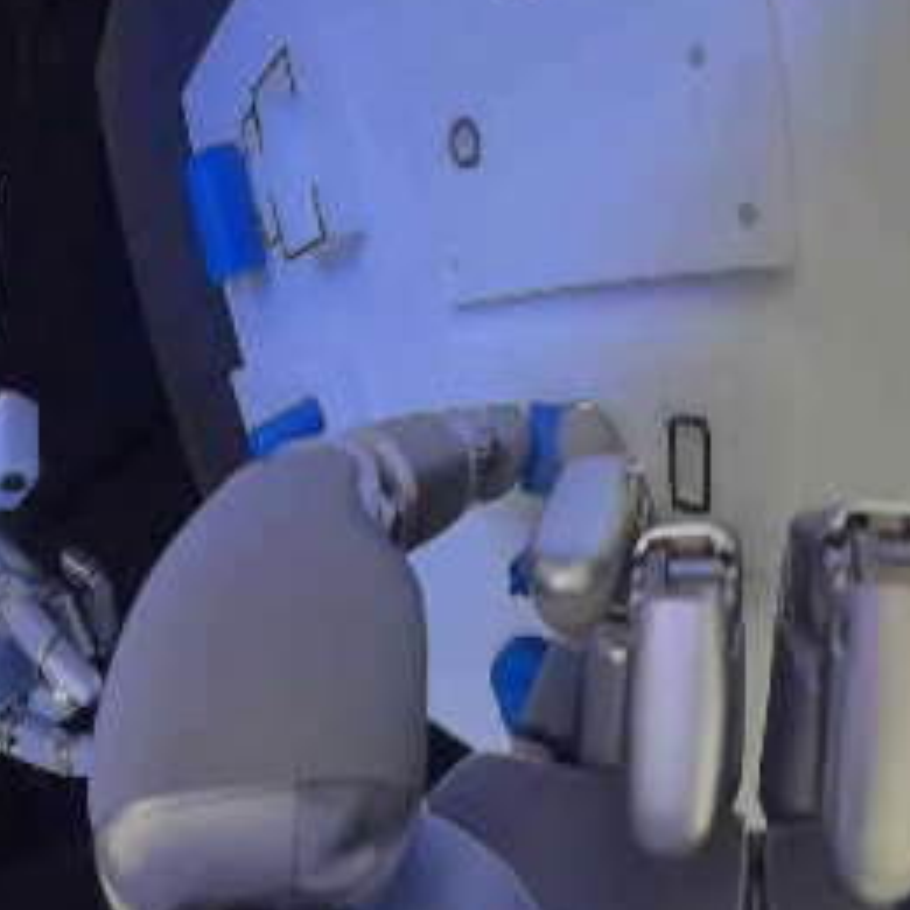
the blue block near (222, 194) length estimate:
0.055 m
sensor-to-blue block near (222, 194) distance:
0.204 m
